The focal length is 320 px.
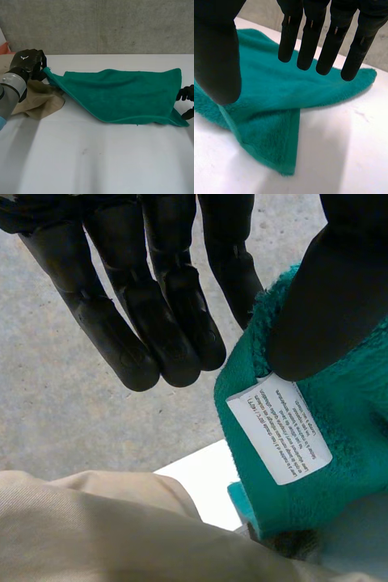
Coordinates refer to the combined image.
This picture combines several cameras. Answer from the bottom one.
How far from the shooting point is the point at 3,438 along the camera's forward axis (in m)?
0.56

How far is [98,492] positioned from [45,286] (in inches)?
17.39

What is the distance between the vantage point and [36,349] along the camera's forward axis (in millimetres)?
550

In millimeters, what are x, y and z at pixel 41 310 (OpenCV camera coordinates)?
(-252, -130, 543)

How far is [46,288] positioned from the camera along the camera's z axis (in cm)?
54.1

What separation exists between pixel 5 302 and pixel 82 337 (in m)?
0.13

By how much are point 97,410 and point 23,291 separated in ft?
0.75

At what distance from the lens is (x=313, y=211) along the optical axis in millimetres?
624

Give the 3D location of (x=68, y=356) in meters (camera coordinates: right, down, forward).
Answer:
(-0.214, -0.055, 0.558)

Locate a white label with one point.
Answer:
(279, 428)

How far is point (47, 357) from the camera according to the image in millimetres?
554

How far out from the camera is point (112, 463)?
59.3cm

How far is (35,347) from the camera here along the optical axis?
21.61 inches

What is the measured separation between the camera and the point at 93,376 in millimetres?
569
